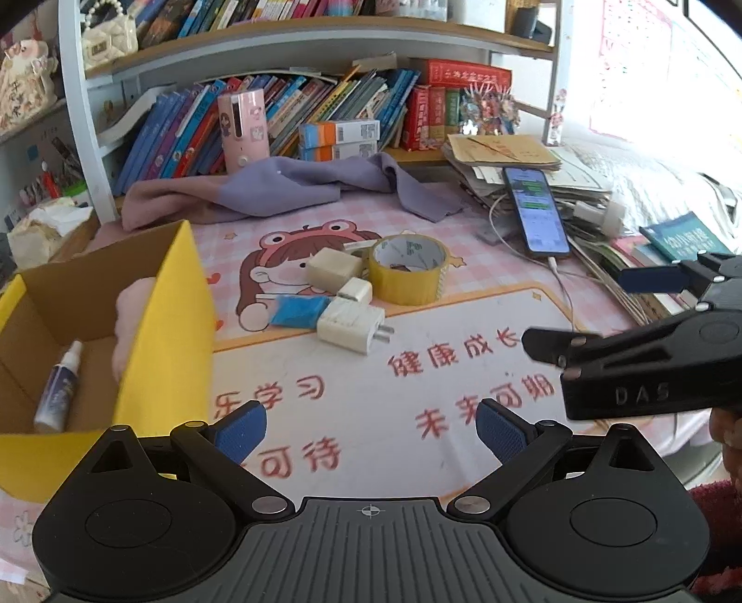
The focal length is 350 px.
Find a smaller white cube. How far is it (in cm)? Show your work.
Pixel: (355, 291)
Opposite edges: (343, 286), (372, 294)
Apparent size = sqrt((372 - 343)^2 + (294 - 286)^2) = 30 px
True size ≈ 3.1 cm
Depth = focal length * true size / apparent size = 350 * 3.1 / 30 = 36.2 cm
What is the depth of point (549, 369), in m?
0.304
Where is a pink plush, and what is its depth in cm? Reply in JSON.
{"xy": [132, 316], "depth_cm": 24.8}
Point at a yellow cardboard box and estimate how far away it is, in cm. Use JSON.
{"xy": [176, 325], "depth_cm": 22.7}
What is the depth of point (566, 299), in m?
0.383
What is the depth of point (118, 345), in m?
0.249
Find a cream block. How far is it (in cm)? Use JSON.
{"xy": [332, 269], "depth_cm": 36.9}
